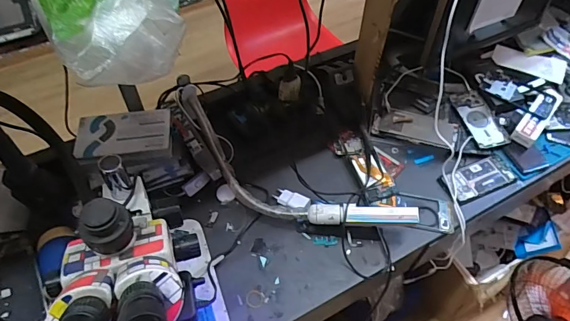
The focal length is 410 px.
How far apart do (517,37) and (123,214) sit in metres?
1.041

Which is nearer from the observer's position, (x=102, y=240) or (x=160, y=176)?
(x=102, y=240)

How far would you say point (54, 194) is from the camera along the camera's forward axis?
708mm

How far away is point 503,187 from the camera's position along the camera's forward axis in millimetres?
843

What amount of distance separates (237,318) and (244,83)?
48.9cm

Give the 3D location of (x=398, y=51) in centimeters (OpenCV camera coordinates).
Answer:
(29.5, -28.2, 104.9)

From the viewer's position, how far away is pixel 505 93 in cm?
93.1

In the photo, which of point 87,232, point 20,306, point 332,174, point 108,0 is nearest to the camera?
point 108,0

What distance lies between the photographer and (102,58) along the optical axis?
35.3 centimetres

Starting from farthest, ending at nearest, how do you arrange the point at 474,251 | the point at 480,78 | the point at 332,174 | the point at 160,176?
the point at 474,251 → the point at 480,78 → the point at 332,174 → the point at 160,176

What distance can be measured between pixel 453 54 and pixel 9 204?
1.049 m

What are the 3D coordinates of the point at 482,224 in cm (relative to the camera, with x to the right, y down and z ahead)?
(64.5, 20.9, 132.6)

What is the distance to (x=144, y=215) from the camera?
569 mm

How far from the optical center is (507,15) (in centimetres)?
90.7

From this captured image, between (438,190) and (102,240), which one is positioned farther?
(438,190)

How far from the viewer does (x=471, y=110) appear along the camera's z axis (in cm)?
93.5

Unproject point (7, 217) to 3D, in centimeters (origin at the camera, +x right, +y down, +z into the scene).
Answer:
(-49.8, 10.3, 72.6)

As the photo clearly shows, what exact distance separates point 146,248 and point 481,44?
0.961 meters

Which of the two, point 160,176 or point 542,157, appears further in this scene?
point 542,157

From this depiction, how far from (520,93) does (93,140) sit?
2.995 ft

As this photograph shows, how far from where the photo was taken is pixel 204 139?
80.3cm

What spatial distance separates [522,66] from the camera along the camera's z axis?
1.004 m

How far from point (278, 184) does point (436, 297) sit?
2.888 feet
